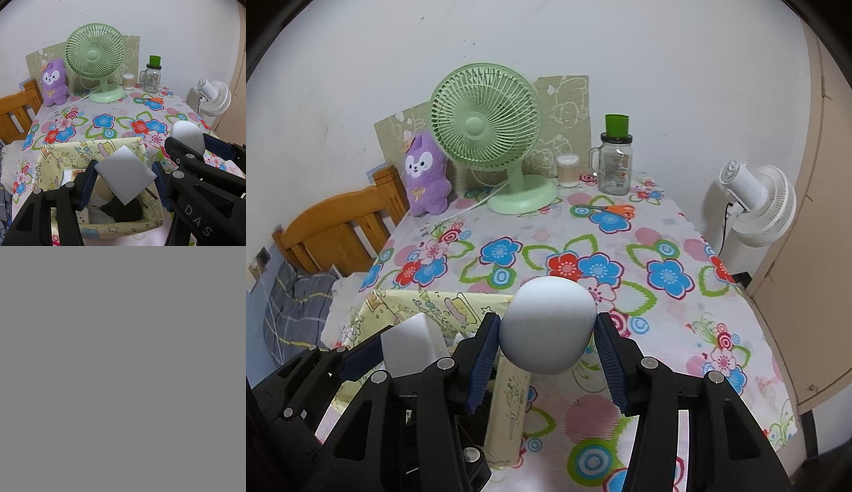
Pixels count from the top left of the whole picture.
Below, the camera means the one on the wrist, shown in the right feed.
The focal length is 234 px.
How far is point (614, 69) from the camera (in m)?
0.420
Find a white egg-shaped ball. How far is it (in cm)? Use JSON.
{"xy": [547, 328], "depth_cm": 10.9}
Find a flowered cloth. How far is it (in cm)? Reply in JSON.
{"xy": [662, 273], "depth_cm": 33.2}
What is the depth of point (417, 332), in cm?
11.8
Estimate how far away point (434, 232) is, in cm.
48.5
